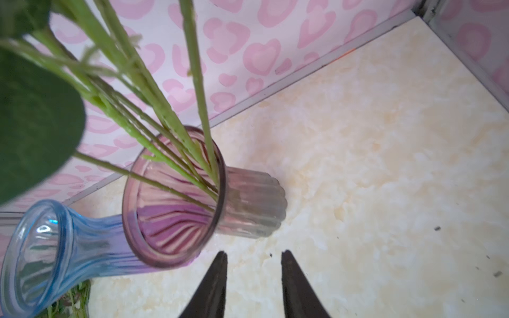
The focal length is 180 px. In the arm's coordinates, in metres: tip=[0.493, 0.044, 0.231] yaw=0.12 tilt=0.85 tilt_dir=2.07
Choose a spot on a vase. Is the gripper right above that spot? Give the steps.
Vase: at (64, 248)
Where the gripper would land: (304, 233)
Offset right in the image ≈ -0.175 m
Offset up in the image ≈ -0.002 m
Image right, in the arm's axes = (cos(yaw), sin(yaw)) = (cos(0.12), sin(0.12)) = (0.993, 0.120)
Image up, in the arm's axes = (-sin(yaw), cos(yaw)) = (-0.120, 0.993)
Move = offset right × image right + offset up × image up = -0.175 × (0.993, 0.120) + (-0.002) × (-0.120, 0.993) = (-0.174, -0.023) m
New position = tip + move = (0.493, 0.044) + (-0.174, -0.023) = (0.319, 0.021) m
Distance to move = √((-0.174)² + (-0.023)²) = 0.176 m
Lined up (within 0.02 m)? 0.176 ≥ 0.02, so no
